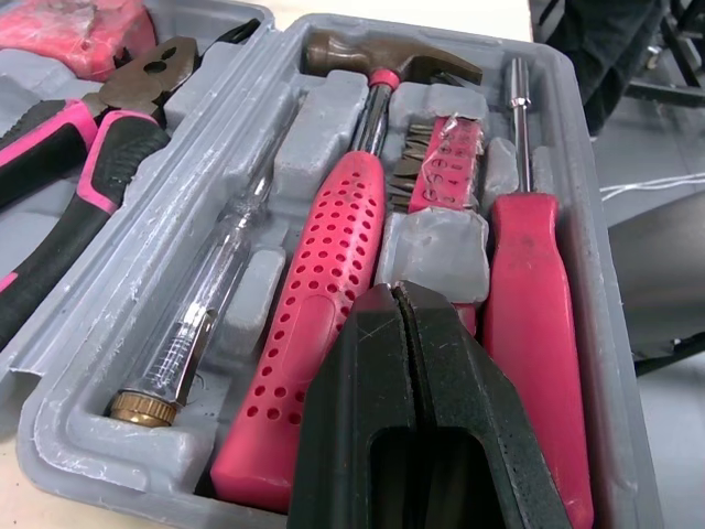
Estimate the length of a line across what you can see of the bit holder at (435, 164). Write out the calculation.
True span ≈ 2.6 cm
Edges: (398, 164), (478, 164)
Span in pixels = 478 − 398 = 80 px
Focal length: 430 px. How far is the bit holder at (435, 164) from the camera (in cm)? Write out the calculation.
Depth = focal length × true span ÷ span in pixels = 430 × 2.6 ÷ 80 = 14.0 cm
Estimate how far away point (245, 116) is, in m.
0.148
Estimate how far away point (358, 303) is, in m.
0.089
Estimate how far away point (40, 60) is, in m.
0.162
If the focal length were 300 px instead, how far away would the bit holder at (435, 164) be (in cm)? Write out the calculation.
Depth = focal length × true span ÷ span in pixels = 300 × 2.6 ÷ 80 = 9.8 cm
